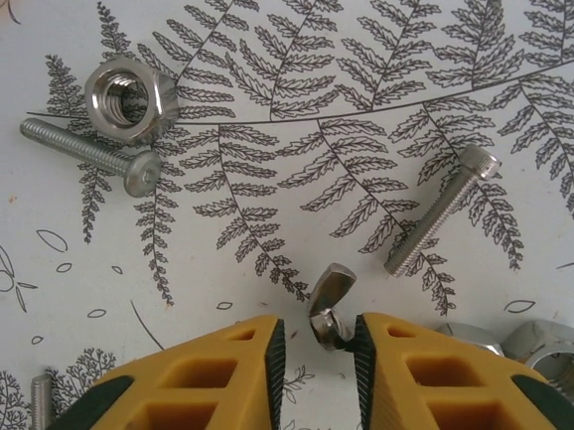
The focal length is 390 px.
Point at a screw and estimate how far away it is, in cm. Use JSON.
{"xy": [480, 166], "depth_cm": 8.3}
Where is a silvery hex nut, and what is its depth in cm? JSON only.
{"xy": [552, 348], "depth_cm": 8.5}
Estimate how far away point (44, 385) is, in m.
0.110
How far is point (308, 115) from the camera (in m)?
0.094
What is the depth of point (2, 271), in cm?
11.0
